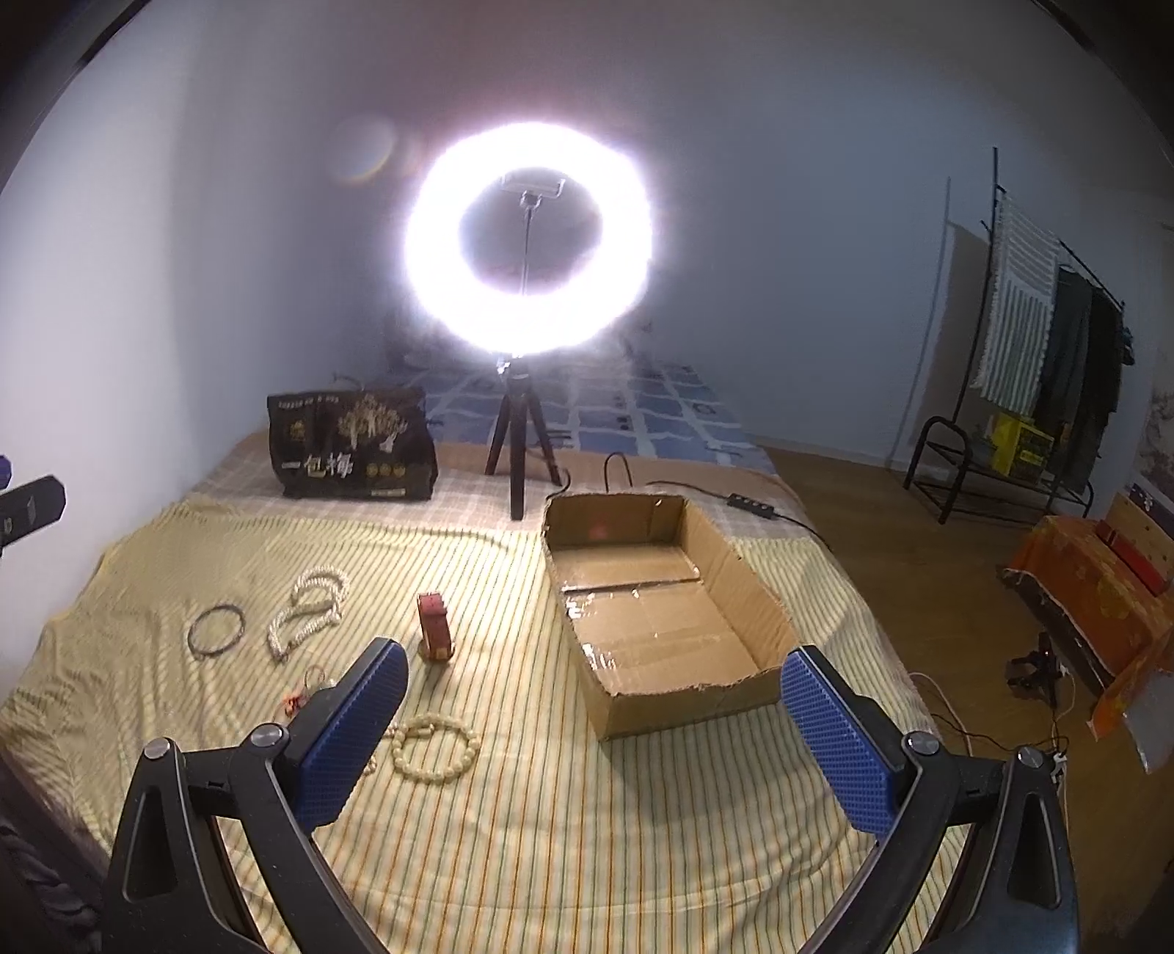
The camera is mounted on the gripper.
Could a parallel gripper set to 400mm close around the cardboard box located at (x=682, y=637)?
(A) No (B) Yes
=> B
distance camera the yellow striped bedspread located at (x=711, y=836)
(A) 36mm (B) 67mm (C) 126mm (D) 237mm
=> D
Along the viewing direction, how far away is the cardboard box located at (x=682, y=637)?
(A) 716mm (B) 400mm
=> B
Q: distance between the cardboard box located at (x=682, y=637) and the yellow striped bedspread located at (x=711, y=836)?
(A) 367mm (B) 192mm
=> B
